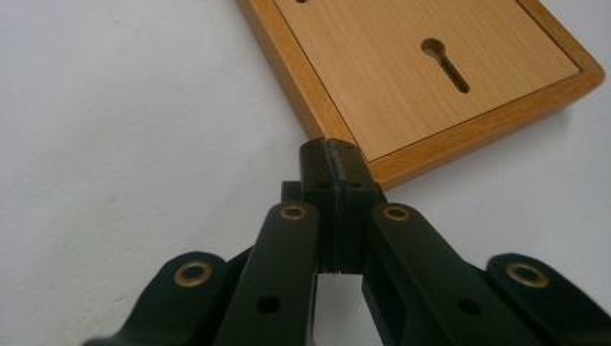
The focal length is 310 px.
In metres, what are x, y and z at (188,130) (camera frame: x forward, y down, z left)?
(0.129, -0.018, 0.049)

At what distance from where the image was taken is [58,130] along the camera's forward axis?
12.5 centimetres

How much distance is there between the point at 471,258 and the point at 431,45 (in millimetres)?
108

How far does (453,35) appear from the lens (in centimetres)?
16.1

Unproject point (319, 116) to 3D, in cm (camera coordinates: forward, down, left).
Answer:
(11.7, -2.1, -0.5)

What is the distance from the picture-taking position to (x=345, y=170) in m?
0.092

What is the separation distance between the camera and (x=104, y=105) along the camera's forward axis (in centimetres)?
13.0

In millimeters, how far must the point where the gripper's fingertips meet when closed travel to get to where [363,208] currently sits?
29

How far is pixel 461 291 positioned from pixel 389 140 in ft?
0.250

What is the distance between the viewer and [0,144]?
121 millimetres

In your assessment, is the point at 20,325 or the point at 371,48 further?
the point at 371,48

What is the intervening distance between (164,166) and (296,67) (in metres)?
0.066

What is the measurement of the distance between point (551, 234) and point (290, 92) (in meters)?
0.120

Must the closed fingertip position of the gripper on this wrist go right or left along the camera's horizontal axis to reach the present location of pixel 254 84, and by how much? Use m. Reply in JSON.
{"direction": "left", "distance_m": 0.028}

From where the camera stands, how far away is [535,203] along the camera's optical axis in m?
0.127

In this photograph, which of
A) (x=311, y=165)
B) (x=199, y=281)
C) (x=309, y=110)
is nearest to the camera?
(x=199, y=281)

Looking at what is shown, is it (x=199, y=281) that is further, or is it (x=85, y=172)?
(x=85, y=172)

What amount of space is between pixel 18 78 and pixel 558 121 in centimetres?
23.9

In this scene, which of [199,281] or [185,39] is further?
[185,39]

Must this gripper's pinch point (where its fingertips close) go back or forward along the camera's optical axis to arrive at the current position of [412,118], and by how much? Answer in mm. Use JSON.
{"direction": "forward", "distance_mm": 22}

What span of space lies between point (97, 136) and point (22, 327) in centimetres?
6.9

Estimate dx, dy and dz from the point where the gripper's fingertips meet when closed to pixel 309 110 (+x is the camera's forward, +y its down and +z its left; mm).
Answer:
(10, -19, 3)

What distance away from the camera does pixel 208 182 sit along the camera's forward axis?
0.121 metres

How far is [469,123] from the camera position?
0.130 metres

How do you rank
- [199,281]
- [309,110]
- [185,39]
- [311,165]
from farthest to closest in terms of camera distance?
[185,39] > [309,110] > [311,165] > [199,281]

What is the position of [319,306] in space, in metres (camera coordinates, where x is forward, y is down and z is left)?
(0.106, 0.045, -0.005)

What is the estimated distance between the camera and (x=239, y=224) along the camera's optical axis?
0.379ft
